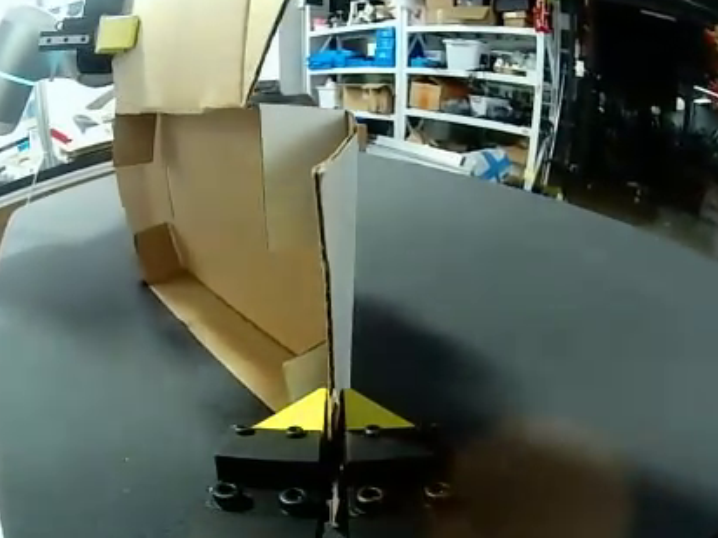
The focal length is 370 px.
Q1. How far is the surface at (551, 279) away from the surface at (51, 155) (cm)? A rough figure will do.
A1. That's roughly 149 cm.

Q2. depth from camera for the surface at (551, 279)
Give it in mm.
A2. It's 307 mm away.

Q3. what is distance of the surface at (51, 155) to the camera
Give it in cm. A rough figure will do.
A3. I'd estimate 93 cm.

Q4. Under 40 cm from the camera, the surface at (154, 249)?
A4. Yes

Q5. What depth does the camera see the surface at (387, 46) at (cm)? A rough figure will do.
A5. About 266 cm.

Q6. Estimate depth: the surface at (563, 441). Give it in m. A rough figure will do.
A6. That's 0.16 m.

